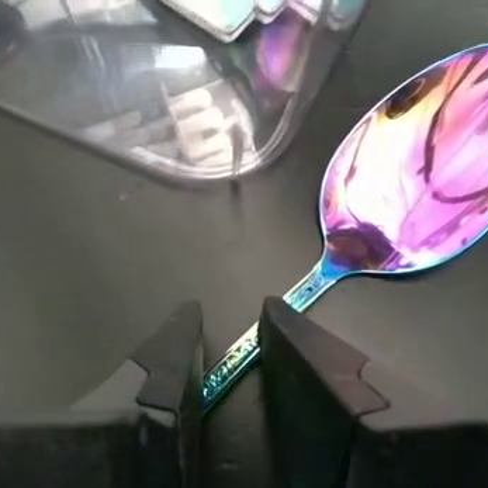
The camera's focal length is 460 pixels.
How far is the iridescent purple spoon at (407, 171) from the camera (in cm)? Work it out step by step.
Physical size: about 4.6 cm
Opposite edges: (359, 123), (475, 239)
Size in pixels = sqrt((475 - 359)^2 + (239 - 123)^2) = 164 px
Depth = focal length * physical size / size in pixels = 460 * 4.6 / 164 = 12.9 cm
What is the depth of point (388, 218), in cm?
12.4
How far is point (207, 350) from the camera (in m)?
0.115
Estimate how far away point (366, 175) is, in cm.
12.9
